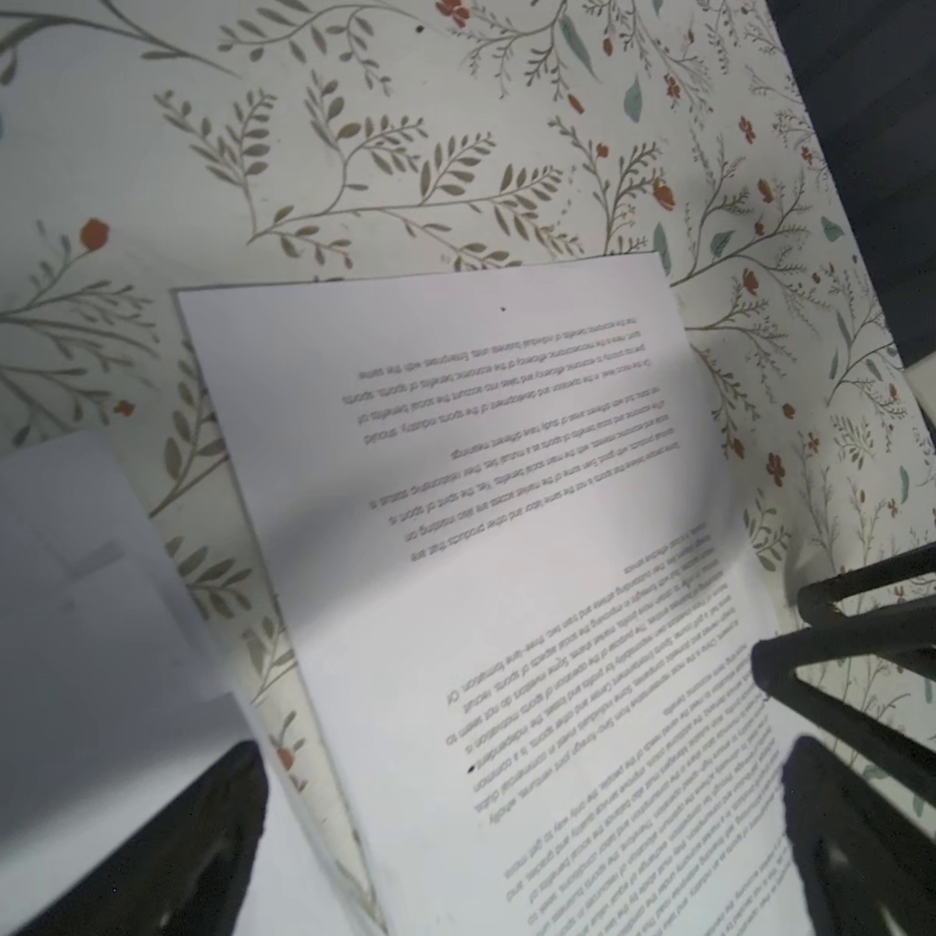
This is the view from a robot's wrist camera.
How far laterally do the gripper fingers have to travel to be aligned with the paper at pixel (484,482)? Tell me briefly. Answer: 0.5 inches left.
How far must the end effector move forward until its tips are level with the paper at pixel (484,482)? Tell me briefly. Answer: 4.1 inches or so.
